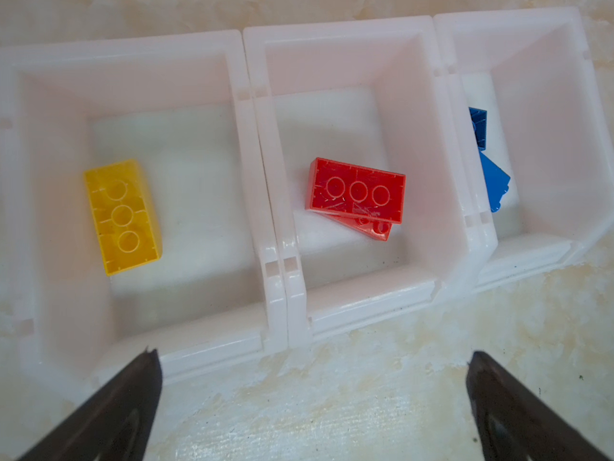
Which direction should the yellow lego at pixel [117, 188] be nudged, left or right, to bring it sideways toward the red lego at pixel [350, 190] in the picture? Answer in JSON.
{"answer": "right"}
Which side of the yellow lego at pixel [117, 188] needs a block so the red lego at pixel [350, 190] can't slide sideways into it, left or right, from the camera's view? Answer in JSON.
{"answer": "right"}
